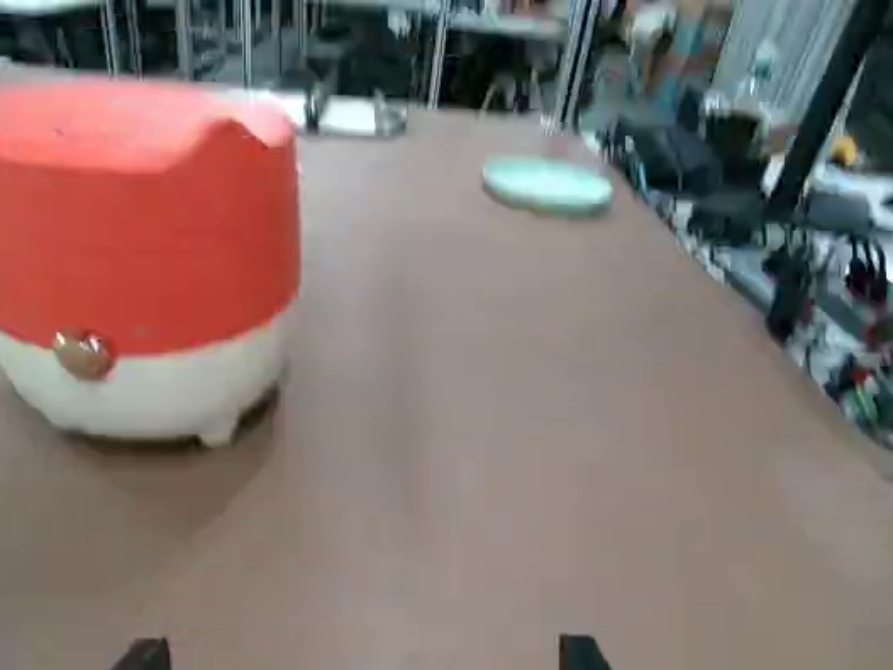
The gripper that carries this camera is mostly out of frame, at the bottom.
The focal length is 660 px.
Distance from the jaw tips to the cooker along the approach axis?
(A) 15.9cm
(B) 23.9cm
A
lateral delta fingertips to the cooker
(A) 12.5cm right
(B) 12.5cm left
B
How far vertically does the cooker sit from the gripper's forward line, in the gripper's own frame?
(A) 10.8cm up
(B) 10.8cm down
A
